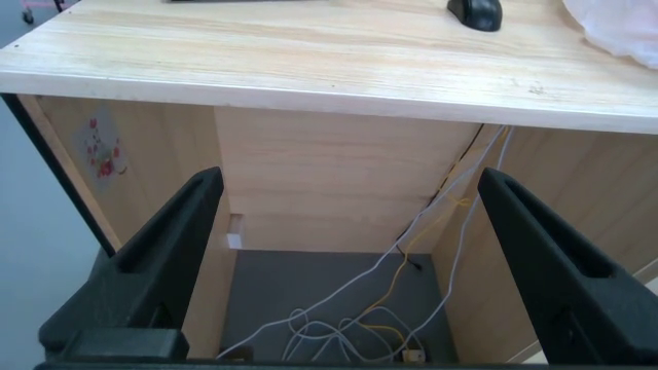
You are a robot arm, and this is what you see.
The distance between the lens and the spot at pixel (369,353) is 1.038 m.
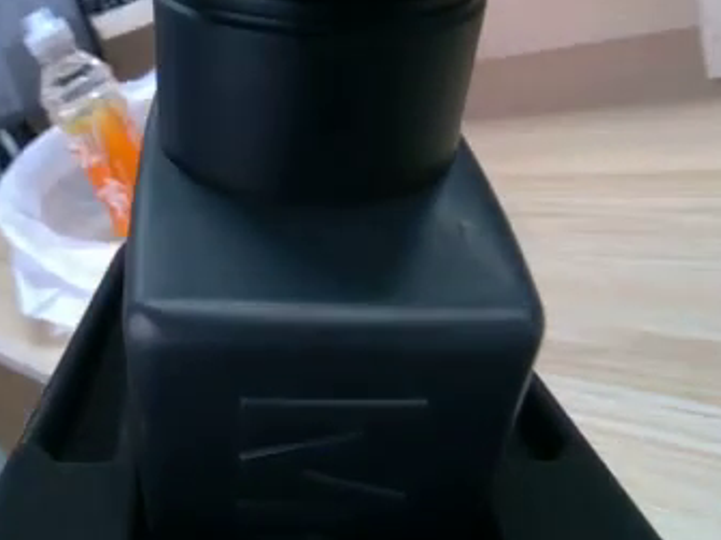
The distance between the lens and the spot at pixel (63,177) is 0.643 m.
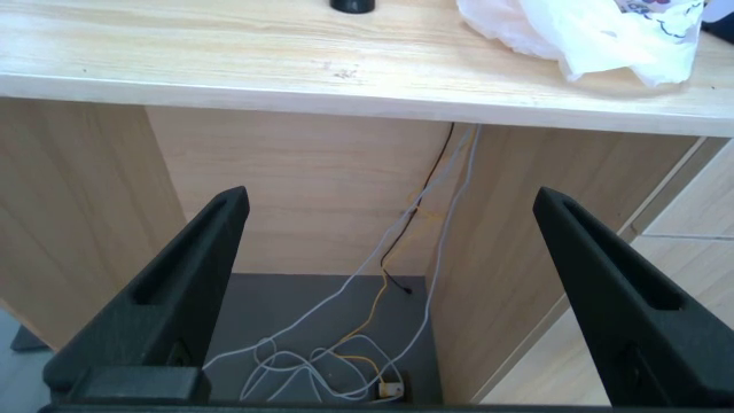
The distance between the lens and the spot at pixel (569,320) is 0.555 m.
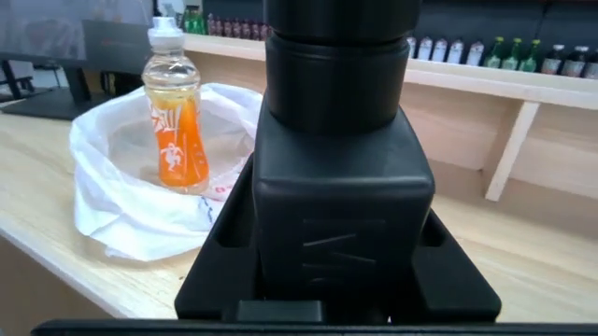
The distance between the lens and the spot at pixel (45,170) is 0.483 m.
